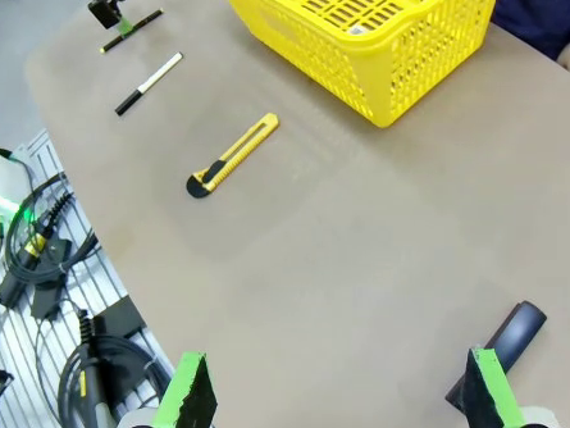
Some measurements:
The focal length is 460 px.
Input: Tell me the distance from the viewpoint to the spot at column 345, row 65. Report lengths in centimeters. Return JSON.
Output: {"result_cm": 44.6}
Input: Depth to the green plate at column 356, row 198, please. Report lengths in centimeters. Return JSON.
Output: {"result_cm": null}
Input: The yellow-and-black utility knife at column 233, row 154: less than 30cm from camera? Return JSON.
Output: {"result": false}
